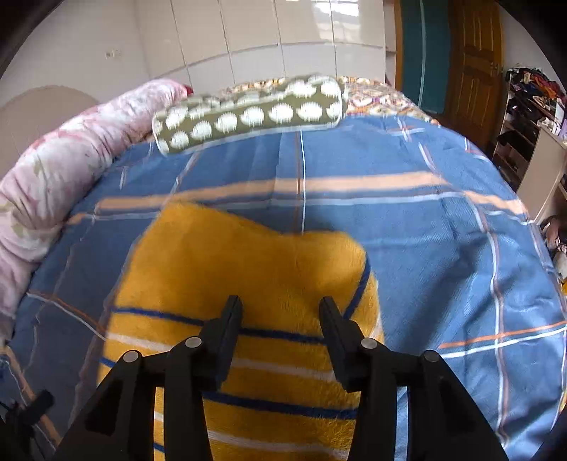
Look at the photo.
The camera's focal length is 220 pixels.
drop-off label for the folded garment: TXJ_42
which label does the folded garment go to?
The folded garment goes to TXJ_42.
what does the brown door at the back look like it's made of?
wood
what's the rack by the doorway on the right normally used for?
storing shoes
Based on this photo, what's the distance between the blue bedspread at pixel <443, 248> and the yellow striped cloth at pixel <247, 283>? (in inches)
8
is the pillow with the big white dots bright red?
no, it's dark olive green
